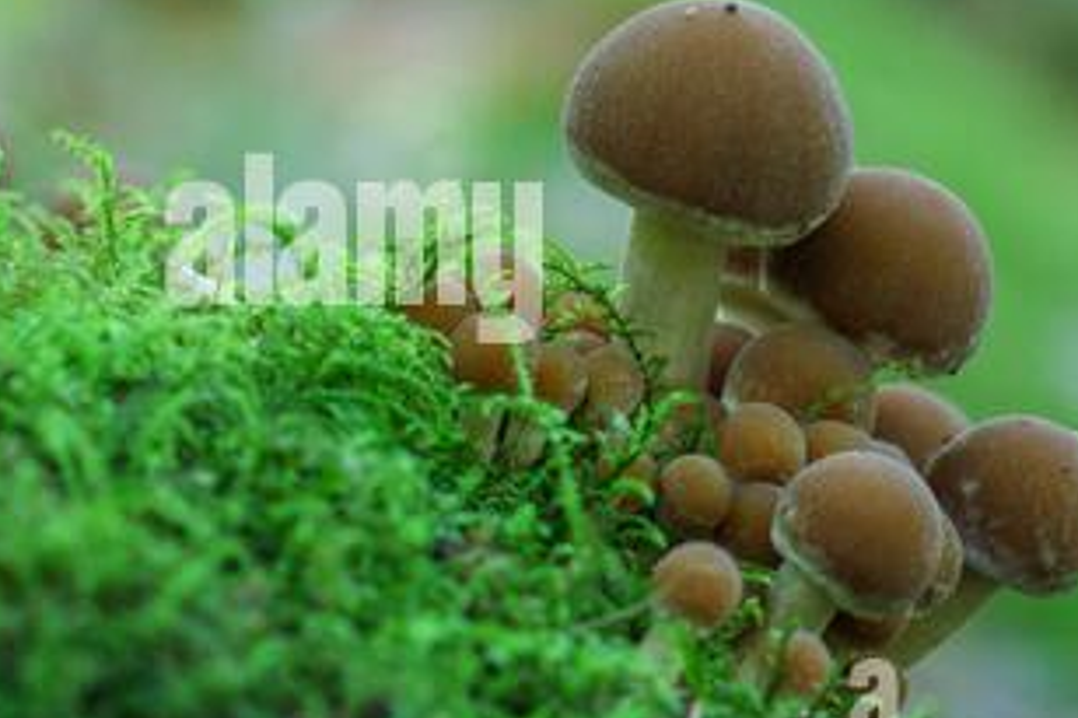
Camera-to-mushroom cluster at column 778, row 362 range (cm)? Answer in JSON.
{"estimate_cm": 21.7}
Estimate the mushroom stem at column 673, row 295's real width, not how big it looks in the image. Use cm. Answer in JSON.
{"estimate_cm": 0.8}
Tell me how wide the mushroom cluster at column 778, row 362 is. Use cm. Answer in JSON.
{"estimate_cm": 5.8}
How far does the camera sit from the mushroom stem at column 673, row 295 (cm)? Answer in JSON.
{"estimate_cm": 22.3}
